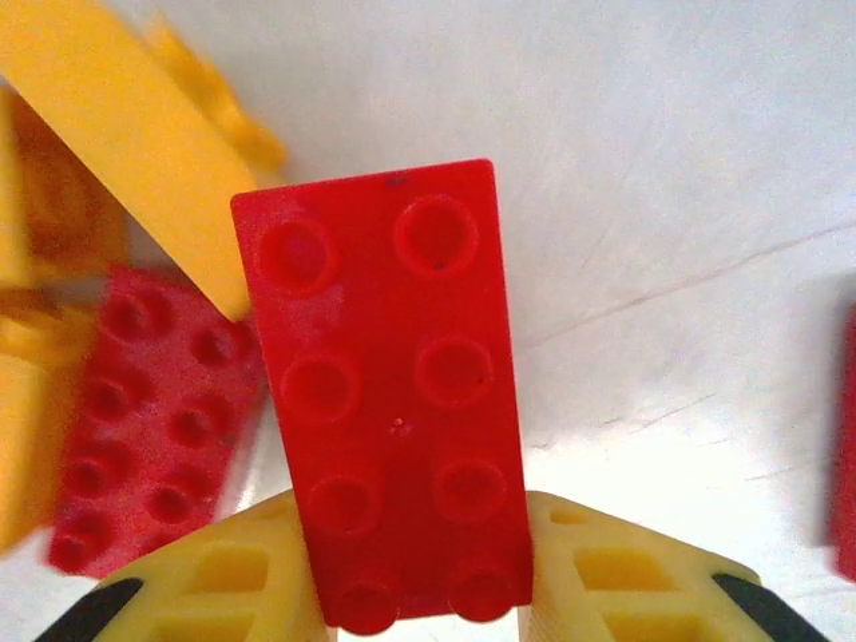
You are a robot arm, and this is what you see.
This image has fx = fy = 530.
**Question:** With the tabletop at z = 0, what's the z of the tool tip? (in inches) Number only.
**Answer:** 1.2

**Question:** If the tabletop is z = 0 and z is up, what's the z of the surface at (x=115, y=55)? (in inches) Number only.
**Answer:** 1.3

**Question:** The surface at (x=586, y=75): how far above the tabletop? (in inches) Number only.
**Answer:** 0.0

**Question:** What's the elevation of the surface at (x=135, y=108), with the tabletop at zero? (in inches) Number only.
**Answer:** 1.3

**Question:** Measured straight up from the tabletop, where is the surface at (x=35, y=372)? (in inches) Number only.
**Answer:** 1.2

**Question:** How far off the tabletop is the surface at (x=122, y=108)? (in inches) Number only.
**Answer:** 1.3

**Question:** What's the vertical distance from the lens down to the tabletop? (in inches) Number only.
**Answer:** 4.6

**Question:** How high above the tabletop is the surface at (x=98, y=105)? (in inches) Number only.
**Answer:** 1.3

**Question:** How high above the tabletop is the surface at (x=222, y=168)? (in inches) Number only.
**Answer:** 1.2

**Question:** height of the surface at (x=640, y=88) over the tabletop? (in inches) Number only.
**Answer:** 0.0

